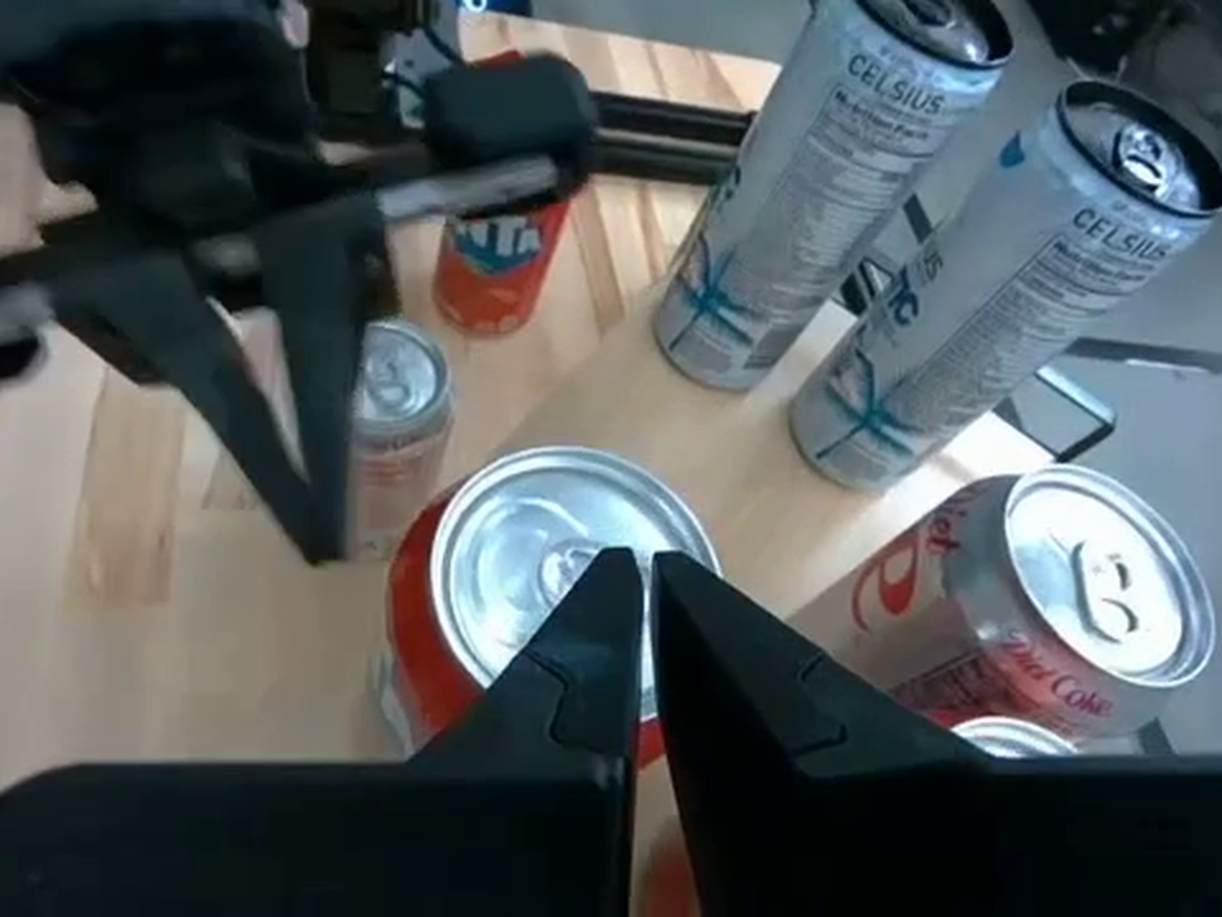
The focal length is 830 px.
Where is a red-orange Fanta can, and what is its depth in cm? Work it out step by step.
Pixel: (495, 258)
Edge pixels: (442, 250), (546, 273)
Apparent size = sqrt((546 - 442)**2 + (273 - 250)**2) = 107 px
Actual size ~ 6.0 cm
Distance from the camera = focal length * actual size / apparent size = 830 * 6.0 / 107 = 46.5 cm
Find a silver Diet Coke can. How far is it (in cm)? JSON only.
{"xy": [1027, 612], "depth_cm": 17.4}
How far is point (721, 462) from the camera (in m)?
0.33
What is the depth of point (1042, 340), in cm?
24.9
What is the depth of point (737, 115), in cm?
68.7
